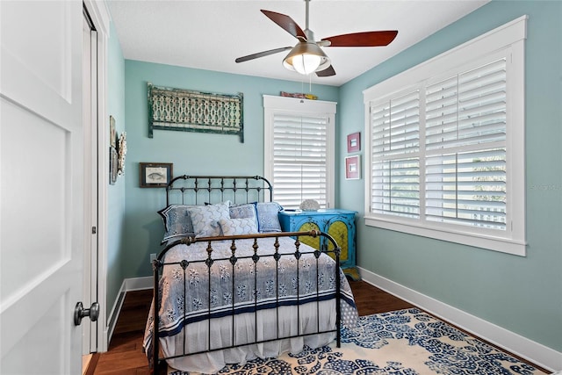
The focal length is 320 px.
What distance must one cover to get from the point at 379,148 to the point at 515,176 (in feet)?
5.46

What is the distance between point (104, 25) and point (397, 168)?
10.1ft

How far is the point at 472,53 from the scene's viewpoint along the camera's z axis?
8.93 feet

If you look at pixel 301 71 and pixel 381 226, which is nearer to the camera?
pixel 301 71

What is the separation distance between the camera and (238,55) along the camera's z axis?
3658mm

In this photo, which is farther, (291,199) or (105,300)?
(291,199)

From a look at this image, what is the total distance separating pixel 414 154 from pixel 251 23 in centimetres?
207

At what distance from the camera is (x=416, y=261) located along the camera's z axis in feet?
11.0

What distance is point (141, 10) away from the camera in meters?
2.74

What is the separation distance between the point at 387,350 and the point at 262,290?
1.06 m

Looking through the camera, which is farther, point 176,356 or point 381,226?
point 381,226

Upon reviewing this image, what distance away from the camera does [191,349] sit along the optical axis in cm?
212

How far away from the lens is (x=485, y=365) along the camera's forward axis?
222cm

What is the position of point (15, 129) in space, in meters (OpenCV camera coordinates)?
(-0.52, -0.11, 0.62)

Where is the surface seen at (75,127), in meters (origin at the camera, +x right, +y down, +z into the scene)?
(-0.62, -0.18, 0.97)

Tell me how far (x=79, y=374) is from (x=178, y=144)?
324 cm

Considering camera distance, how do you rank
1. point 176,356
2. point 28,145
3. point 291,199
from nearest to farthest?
point 28,145 < point 176,356 < point 291,199

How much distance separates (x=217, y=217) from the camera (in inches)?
135

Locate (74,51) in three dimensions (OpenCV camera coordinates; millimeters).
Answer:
(-624, -411, 973)

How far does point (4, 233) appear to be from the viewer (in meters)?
0.59

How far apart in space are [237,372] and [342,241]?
7.72ft

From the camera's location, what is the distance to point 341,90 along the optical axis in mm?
4766

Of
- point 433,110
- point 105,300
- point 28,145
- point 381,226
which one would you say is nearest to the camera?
point 28,145
